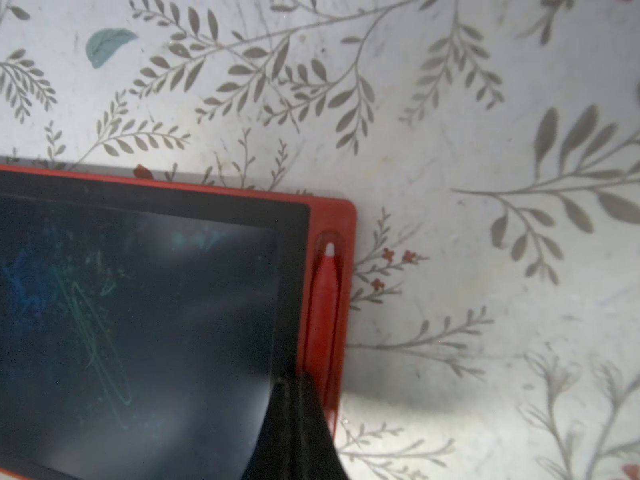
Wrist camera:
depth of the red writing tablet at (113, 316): 0.102 m
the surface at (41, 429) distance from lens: 0.115 m
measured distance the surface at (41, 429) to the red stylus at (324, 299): 0.146 m
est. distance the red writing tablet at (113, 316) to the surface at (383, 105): 0.124 m
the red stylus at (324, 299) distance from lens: 0.091 m
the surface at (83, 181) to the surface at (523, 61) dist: 0.152 m
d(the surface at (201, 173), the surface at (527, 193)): 0.106 m
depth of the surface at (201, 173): 0.096 m
